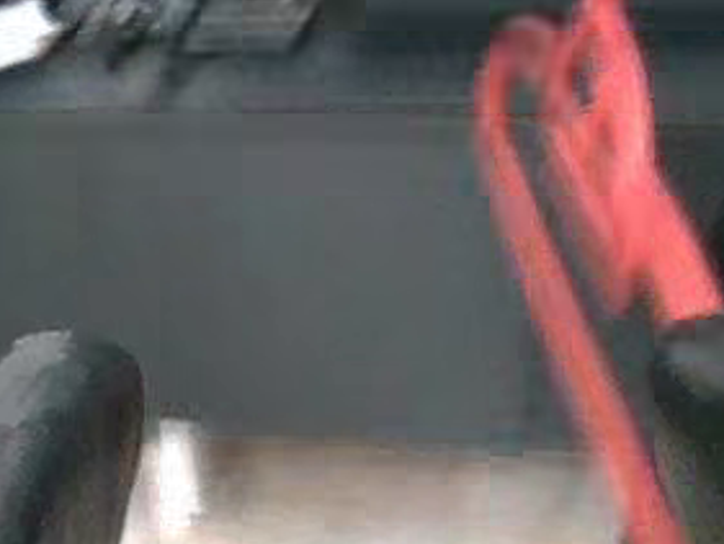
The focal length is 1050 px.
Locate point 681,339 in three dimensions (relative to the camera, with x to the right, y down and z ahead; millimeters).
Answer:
(30, 6, 98)

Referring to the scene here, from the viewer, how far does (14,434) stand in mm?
75

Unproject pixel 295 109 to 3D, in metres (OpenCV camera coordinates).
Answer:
(-0.049, -0.120, 0.784)

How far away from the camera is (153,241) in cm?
86.3

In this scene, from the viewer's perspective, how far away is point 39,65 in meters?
0.854

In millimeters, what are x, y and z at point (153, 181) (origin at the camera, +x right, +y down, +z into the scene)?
(-166, -71, 836)

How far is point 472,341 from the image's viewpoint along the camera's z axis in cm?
86.3

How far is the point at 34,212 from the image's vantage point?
86.5cm

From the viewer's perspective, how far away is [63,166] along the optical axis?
0.841 metres

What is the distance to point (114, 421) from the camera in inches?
3.52

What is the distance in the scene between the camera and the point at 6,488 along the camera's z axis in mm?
68

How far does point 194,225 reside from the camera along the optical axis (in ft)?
2.791
